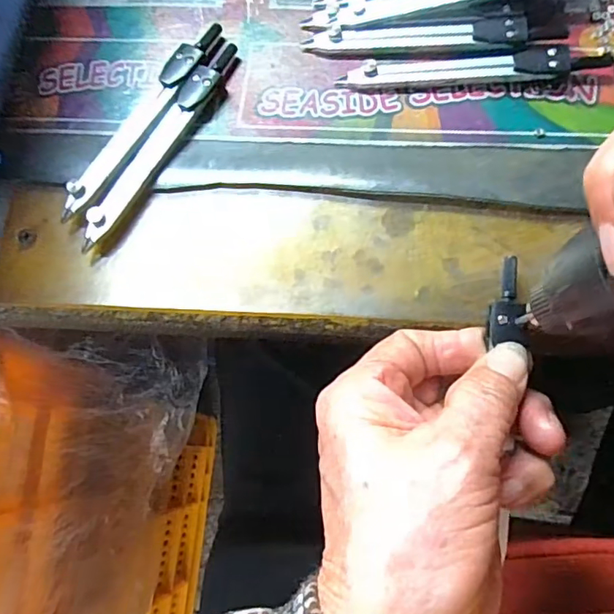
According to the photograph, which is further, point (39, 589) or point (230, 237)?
point (39, 589)

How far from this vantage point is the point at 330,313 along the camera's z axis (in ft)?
0.684

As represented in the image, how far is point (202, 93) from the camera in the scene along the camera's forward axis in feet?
0.769

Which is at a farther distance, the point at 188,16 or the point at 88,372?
the point at 88,372

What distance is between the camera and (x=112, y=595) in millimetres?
506

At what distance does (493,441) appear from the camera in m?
0.157

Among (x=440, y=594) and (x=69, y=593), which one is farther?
(x=69, y=593)

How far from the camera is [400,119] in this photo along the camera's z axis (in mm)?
231

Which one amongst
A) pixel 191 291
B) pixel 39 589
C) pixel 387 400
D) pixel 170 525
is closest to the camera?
pixel 387 400

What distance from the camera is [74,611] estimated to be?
45.6cm

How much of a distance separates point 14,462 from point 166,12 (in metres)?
0.333

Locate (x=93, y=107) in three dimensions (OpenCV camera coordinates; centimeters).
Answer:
(-10.1, -9.4, 24.5)

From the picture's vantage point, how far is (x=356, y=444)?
6.45 inches

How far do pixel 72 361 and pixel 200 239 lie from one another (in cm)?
27.4

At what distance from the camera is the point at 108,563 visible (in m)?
0.504

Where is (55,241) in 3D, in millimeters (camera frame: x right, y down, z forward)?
(-110, -28, 226)

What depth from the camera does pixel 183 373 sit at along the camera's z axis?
55.9 centimetres

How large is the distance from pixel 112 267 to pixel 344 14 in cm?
15.6

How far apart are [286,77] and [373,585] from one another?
0.211 metres

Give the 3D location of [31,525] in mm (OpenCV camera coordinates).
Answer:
(-219, 174, 412)

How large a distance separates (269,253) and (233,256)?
15mm

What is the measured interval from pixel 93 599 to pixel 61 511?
100 mm

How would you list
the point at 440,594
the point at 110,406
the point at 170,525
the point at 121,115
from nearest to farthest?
1. the point at 440,594
2. the point at 121,115
3. the point at 110,406
4. the point at 170,525
